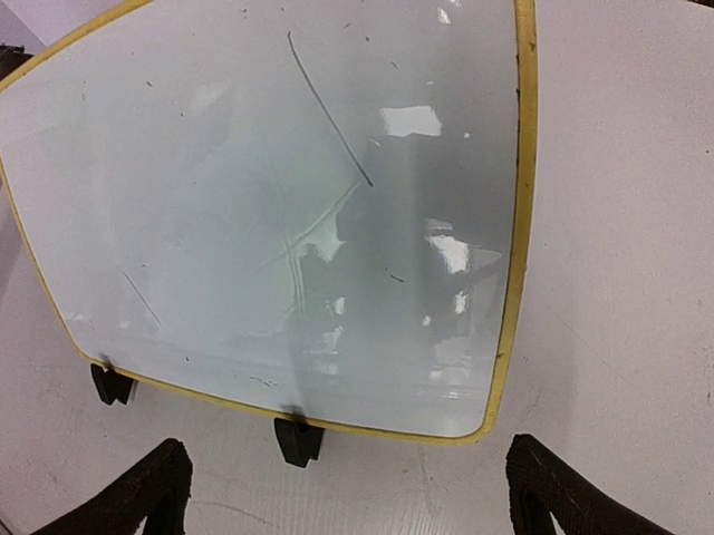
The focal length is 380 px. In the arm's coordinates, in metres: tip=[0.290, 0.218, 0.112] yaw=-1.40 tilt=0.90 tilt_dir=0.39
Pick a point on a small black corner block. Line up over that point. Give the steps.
Small black corner block: at (113, 385)
Where the gripper would land: (403, 441)
Offset right in the image ≈ -0.205 m
Offset up in the image ≈ 0.024 m
Image right, in the arm's axes = (cos(yaw), sin(yaw)) = (cos(-1.40), sin(-1.40)) = (0.170, -0.985)
Image up, in the arm's axes = (-sin(yaw), cos(yaw)) = (0.985, 0.170)
Move = offset right · image right + offset up · image up = -0.205 · (0.170, -0.985) + 0.024 · (0.985, 0.170) = (-0.011, 0.206) m
Target = tip + move = (0.290, 0.218) + (-0.011, 0.206) = (0.279, 0.424) m
Length of the move = √((-0.011)² + 0.206²) = 0.206 m
Lined up already (within 0.02 m)? 0.206 ≥ 0.02, so no
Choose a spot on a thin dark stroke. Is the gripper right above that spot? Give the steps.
Thin dark stroke: at (293, 50)
Where the gripper would land: (403, 441)
Offset right in the image ≈ -0.008 m
Offset up in the image ≈ 0.113 m
Image right, in the arm's axes = (cos(yaw), sin(yaw)) = (cos(-1.40), sin(-1.40)) = (0.170, -0.985)
Image up, in the arm's axes = (-sin(yaw), cos(yaw)) = (0.985, 0.170)
Move = offset right · image right + offset up · image up = -0.008 · (0.170, -0.985) + 0.113 · (0.985, 0.170) = (0.110, 0.027) m
Target = tip + move = (0.290, 0.218) + (0.110, 0.027) = (0.400, 0.245) m
Length of the move = √(0.110² + 0.027²) = 0.113 m
Lined up (within 0.02 m)? 0.113 ≥ 0.02, so no
